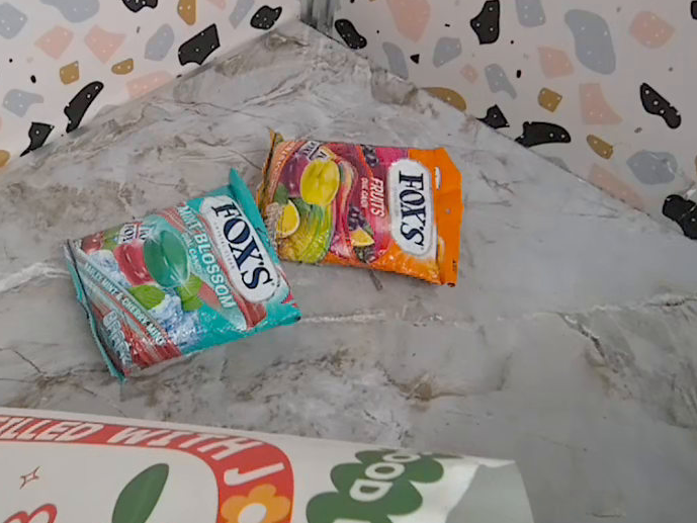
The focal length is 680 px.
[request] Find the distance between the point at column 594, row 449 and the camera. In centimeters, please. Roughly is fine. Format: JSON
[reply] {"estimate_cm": 47}
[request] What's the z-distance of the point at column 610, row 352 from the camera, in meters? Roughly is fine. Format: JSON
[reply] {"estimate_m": 0.53}
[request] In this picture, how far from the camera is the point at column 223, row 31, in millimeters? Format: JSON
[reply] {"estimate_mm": 735}
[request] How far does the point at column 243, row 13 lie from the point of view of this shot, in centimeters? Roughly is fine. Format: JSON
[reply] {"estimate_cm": 75}
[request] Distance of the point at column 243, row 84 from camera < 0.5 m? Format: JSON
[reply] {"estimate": false}
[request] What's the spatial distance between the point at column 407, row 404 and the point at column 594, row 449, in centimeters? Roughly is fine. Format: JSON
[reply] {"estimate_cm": 12}
